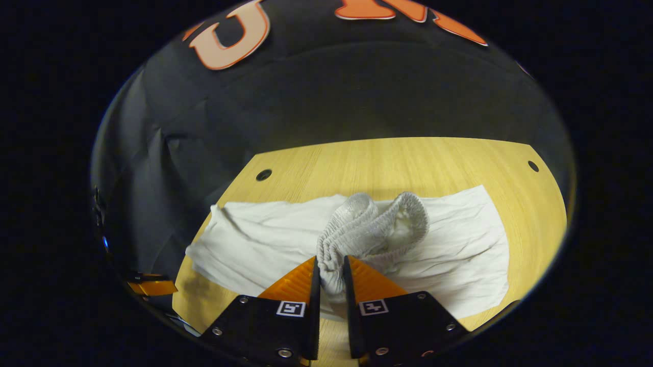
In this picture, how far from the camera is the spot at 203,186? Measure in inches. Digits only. 28.6
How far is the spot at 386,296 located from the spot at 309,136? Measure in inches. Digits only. 22.2
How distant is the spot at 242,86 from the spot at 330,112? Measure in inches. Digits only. 12.0
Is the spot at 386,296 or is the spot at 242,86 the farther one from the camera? spot at 242,86
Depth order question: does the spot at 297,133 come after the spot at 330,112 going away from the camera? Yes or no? yes
